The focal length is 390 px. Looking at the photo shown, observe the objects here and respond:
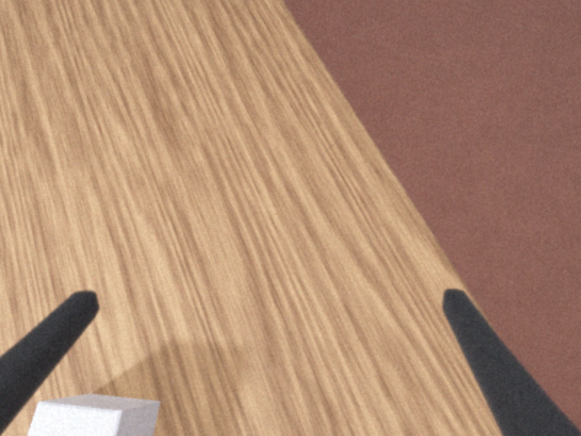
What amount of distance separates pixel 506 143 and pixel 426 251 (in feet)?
2.854

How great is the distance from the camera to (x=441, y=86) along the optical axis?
3.345 ft

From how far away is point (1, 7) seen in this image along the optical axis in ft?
1.183

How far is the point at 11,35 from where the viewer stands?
1.140ft

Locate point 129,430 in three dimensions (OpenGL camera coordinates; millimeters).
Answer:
(-76, -101, -205)

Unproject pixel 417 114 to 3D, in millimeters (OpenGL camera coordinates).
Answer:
(339, 276, -1003)

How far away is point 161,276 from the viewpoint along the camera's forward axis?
0.258 metres

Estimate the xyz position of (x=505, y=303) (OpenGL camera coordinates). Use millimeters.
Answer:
(468, -186, -828)

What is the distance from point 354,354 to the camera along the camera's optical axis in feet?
0.742

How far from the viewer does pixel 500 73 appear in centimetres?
100.6

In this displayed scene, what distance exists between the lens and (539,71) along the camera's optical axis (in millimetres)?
990

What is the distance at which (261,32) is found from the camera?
312 millimetres

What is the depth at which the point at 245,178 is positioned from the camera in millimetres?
272

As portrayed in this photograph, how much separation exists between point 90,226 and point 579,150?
1073mm

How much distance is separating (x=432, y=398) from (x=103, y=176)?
0.833 ft
